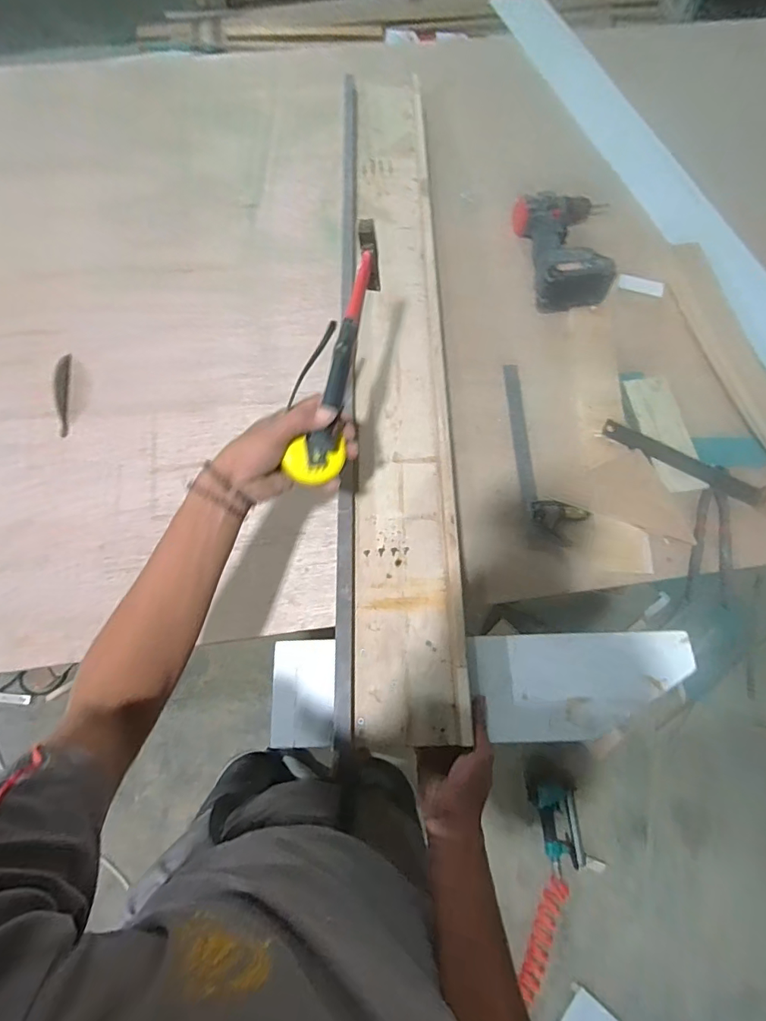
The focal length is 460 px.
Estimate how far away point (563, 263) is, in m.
0.766
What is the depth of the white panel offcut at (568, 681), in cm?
54.6
